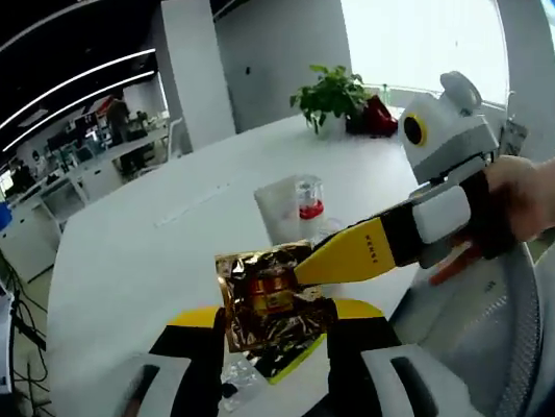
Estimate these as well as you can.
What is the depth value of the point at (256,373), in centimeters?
It's about 23.3 centimeters away.
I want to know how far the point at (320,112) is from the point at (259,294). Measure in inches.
About 38.3 inches.
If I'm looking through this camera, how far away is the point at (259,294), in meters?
It's about 0.116 meters away.
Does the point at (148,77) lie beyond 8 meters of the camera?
No
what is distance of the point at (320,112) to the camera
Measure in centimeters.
Roughly 93.2 centimeters.
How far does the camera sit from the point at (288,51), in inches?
That's 93.3 inches.
